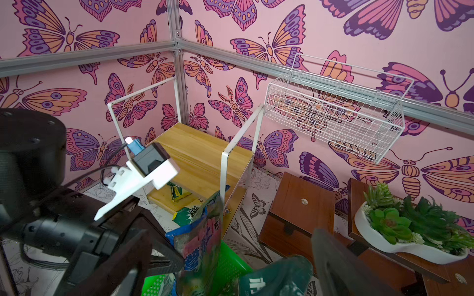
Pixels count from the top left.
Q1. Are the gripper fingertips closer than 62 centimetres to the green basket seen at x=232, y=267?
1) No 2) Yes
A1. 2) Yes

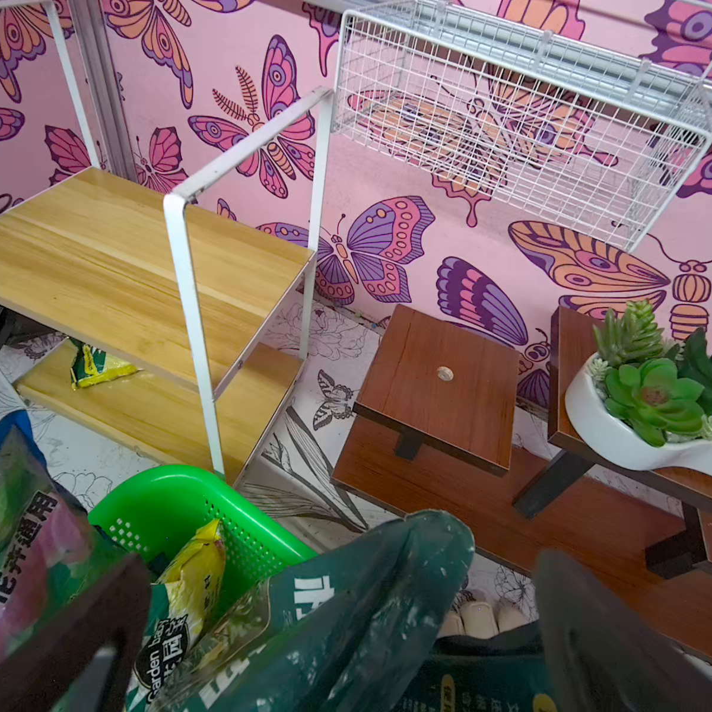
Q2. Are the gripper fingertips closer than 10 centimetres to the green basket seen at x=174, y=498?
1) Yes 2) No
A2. 2) No

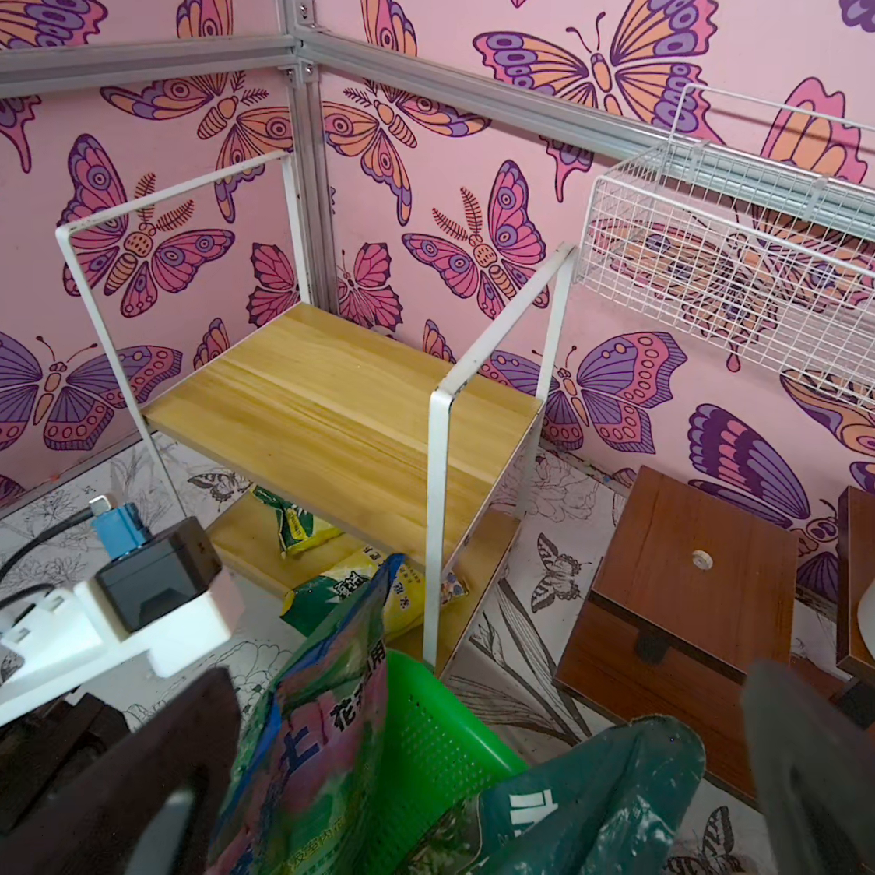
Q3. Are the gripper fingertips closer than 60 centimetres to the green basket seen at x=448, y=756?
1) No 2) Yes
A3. 2) Yes

